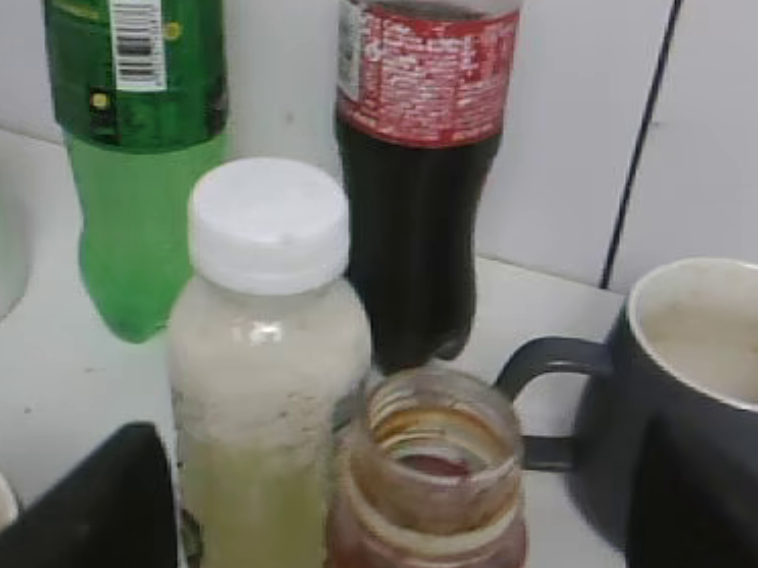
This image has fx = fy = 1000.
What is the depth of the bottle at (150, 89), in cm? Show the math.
True size ≈ 5.6 cm
Edge pixels: (53, 93), (224, 87)
Apparent size = √((224 − 53)² + (93 − 87)²) = 171 px
Depth = focal length × true size / apparent size = 1000 × 5.6 / 171 = 32.7 cm
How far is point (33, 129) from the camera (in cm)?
51.6
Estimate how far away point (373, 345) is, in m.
0.384
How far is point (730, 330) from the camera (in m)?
0.350
